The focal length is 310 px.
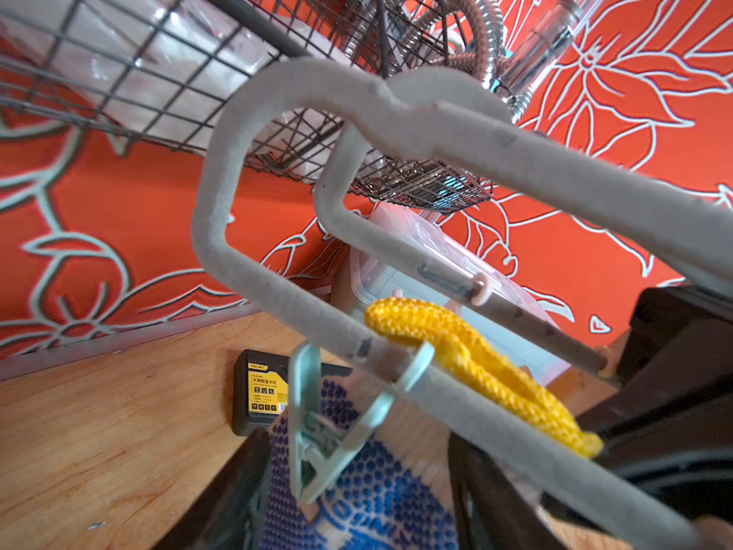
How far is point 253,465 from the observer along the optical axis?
79 millimetres

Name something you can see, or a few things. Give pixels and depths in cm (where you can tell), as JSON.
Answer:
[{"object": "blue-dotted glove", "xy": [369, 495], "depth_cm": 9.3}, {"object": "black case", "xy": [260, 390], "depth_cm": 34.3}, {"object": "teal clip", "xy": [316, 429]}]

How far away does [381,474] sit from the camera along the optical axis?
3.72 inches

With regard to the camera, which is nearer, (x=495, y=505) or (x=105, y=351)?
(x=495, y=505)

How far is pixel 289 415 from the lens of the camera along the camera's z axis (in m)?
0.099

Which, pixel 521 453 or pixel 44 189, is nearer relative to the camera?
pixel 521 453

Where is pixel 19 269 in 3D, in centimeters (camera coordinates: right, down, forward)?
(-26.7, -0.4, 22.9)

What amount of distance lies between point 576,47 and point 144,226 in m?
0.838

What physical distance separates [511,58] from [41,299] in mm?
405

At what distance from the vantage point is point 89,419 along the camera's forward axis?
0.837 feet

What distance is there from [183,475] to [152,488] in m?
0.023

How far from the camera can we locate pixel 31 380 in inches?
9.84

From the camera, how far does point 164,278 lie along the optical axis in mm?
338

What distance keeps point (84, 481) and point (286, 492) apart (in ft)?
0.807

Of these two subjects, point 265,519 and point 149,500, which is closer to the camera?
point 265,519

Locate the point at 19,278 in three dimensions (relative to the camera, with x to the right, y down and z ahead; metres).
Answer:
(-0.271, 0.002, 0.232)

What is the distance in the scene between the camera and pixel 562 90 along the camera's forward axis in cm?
66.1

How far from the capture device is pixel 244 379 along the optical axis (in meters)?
0.341
